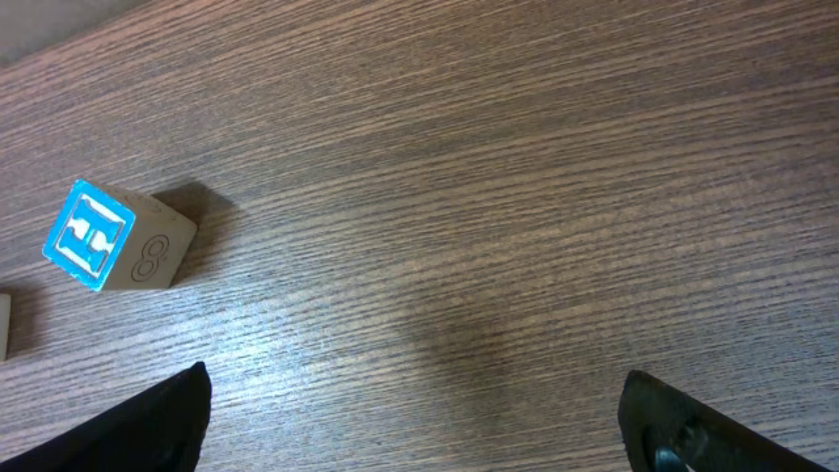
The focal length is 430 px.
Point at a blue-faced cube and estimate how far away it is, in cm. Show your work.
Pixel: (121, 236)
Edge pixels: (94, 290), (141, 194)
Apparent span = sqrt((141 - 94)**2 + (290 - 194)**2) = 107 px
True span ~ 3.6 cm
Depth = focal length * true span / apparent span = 430 * 3.6 / 107 = 14.5 cm
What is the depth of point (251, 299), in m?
0.162
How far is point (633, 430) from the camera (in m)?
0.090
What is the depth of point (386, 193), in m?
0.156
